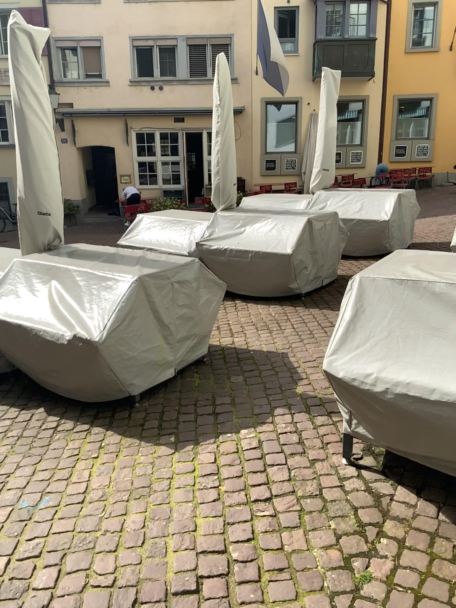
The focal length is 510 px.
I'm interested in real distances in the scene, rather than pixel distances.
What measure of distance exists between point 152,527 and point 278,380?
5.14 ft

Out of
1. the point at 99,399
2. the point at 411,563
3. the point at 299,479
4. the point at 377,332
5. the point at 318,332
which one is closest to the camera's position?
the point at 411,563

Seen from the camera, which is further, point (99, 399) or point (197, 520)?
point (99, 399)

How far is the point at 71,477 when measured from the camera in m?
2.64

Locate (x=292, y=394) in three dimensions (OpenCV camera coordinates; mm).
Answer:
(423, 629, 3295)

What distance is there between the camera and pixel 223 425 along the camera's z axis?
9.86 ft

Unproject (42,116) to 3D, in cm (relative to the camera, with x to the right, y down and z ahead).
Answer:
(-134, -132, 370)

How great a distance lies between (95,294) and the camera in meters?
3.32

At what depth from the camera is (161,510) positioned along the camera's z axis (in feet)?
7.50

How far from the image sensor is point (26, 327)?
10.9ft

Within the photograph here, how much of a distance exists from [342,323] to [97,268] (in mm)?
1905

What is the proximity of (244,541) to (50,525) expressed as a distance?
2.95 feet

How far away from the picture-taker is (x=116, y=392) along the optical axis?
330 centimetres

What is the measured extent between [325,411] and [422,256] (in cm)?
111

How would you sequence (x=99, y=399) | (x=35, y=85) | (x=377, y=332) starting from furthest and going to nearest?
(x=35, y=85) > (x=99, y=399) > (x=377, y=332)

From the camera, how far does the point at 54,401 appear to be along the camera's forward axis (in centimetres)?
367

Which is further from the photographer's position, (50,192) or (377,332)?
(50,192)

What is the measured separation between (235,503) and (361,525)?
1.80ft

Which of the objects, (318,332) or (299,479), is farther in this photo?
(318,332)

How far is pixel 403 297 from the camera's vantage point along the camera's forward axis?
7.25 ft

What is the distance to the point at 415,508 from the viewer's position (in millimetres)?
2158

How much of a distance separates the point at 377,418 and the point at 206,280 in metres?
1.98

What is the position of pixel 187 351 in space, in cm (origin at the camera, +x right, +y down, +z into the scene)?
(-29, 40, 376)
